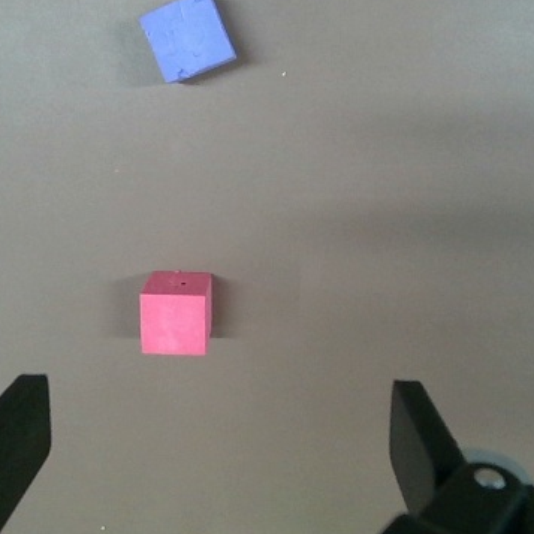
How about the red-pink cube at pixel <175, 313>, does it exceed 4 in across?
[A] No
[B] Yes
[A]
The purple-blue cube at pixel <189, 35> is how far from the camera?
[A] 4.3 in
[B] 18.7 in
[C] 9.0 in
[B]
